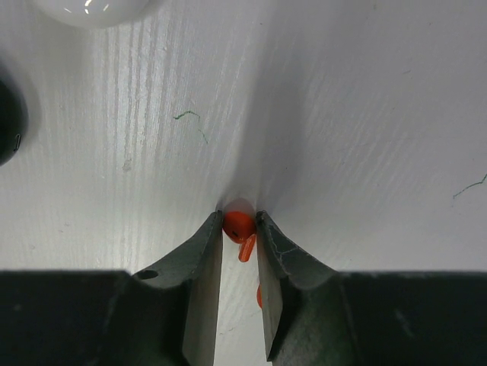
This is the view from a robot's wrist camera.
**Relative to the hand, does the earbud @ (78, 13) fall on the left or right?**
Left

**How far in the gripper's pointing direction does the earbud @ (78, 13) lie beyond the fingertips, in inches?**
1.0 inches

